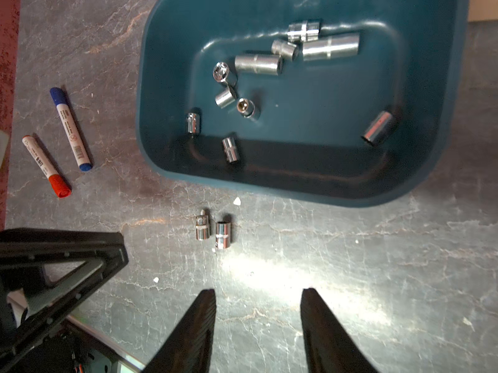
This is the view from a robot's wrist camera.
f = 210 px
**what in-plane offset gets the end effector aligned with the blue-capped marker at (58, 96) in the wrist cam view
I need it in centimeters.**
left by 32 cm / up by 5 cm

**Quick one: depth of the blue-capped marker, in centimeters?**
34 cm

